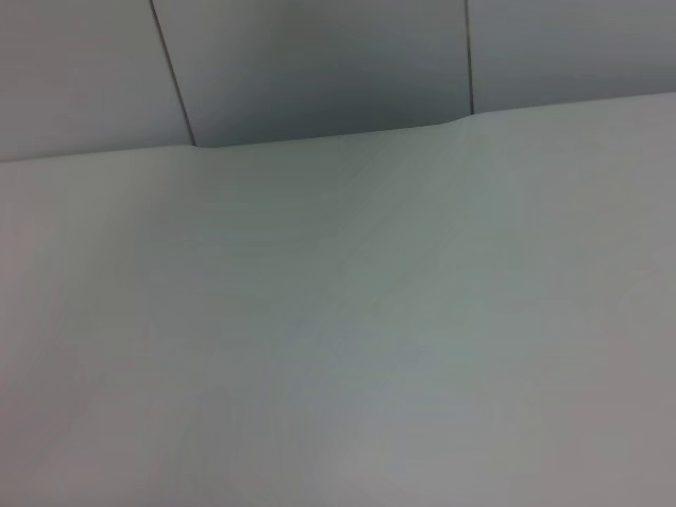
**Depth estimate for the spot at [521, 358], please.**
41.7 cm

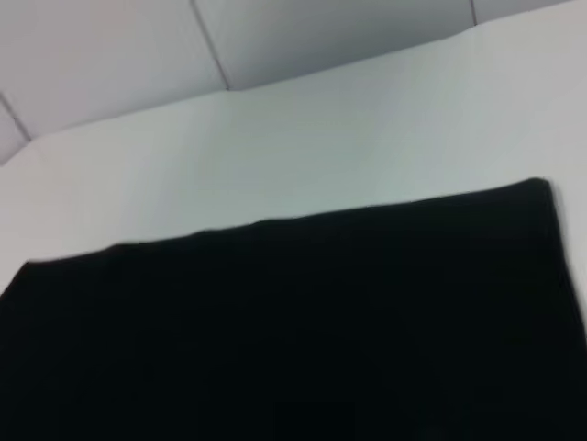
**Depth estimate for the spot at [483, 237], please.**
41.3 cm

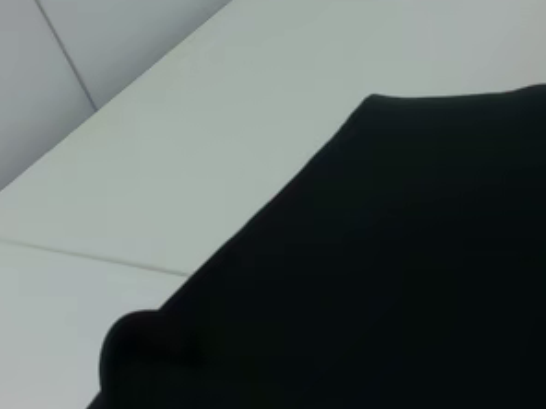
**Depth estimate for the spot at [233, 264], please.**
63.6 cm

